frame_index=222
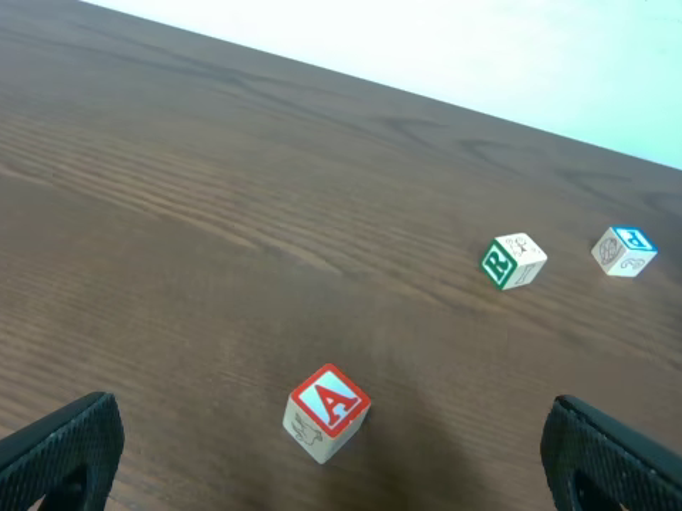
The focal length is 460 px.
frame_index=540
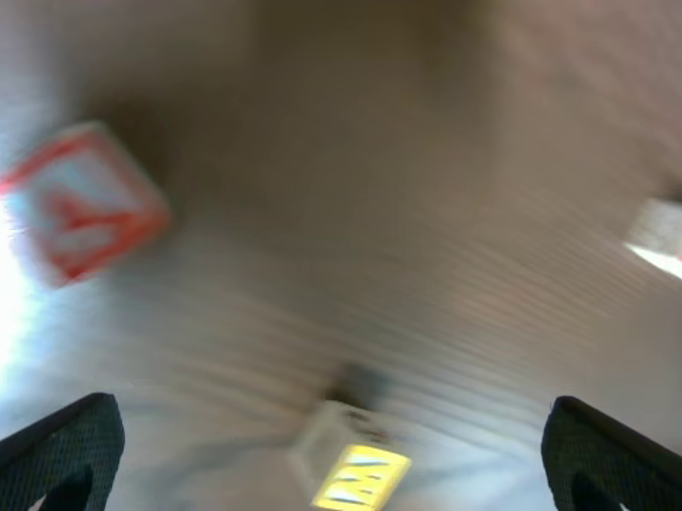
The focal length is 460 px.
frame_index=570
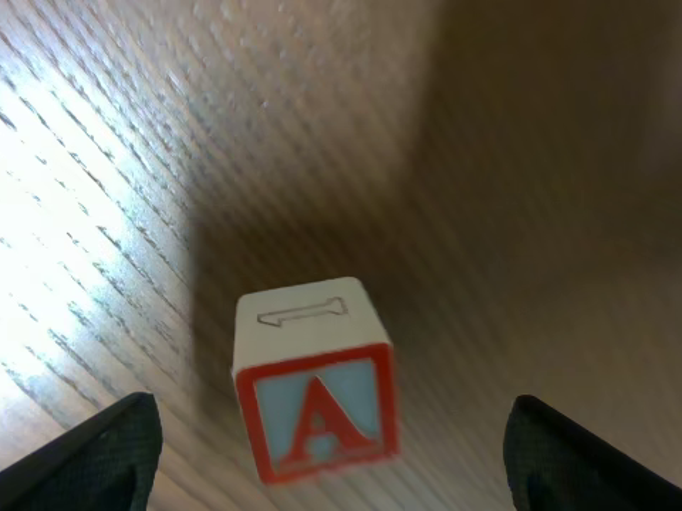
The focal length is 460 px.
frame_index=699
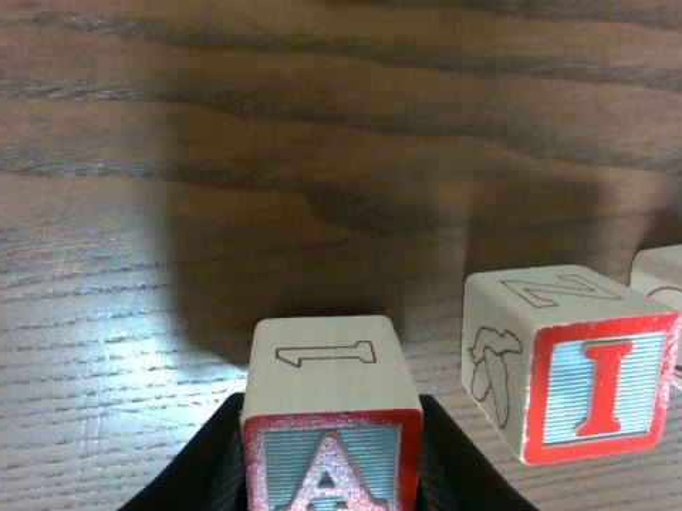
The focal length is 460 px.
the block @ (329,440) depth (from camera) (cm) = 7.4
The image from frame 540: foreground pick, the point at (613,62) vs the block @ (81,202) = block @ (81,202)
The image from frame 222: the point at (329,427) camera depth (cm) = 20.9
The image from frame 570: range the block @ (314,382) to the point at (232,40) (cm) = 6.8
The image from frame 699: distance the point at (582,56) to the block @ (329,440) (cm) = 9.4
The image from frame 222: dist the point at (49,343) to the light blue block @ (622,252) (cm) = 40.6
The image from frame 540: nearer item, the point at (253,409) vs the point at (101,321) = point at (101,321)
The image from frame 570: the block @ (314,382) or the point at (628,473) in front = point at (628,473)
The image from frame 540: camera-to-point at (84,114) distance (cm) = 13.1
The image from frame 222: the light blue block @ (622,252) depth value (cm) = 37.2
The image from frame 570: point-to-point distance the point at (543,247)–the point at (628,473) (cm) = 6.6
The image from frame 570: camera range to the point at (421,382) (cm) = 12.9
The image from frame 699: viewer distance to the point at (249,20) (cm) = 8.8
